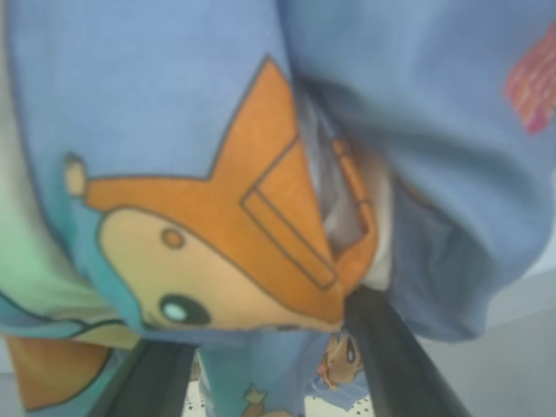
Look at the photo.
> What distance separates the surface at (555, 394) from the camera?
35.7 centimetres
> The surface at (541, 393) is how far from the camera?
35.5 centimetres
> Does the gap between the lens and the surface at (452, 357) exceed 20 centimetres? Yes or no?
yes
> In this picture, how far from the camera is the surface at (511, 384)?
35.4 centimetres
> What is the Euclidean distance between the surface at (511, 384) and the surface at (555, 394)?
7.4 centimetres
